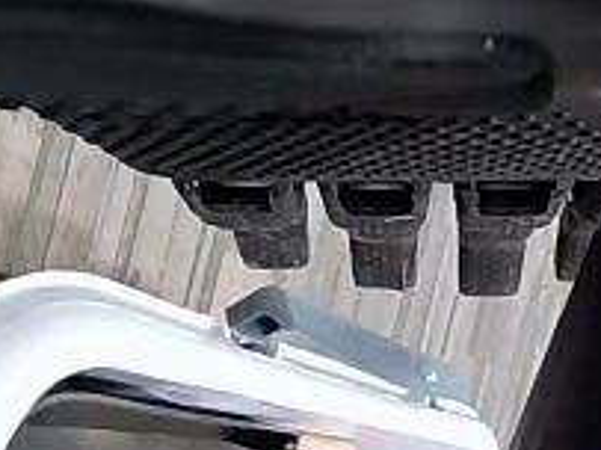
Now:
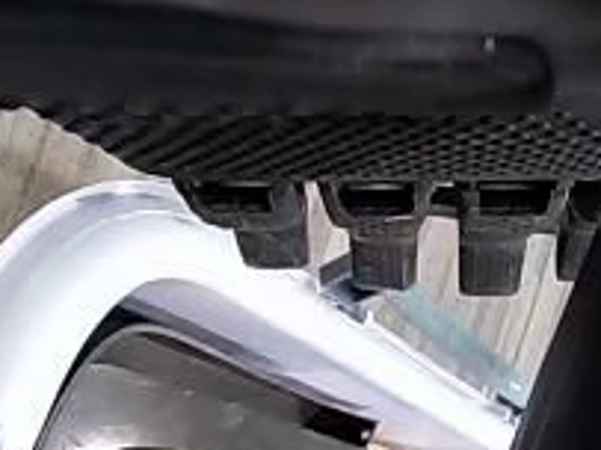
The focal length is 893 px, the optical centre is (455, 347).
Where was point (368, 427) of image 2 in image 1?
[291, 439]
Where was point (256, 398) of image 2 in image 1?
[179, 425]
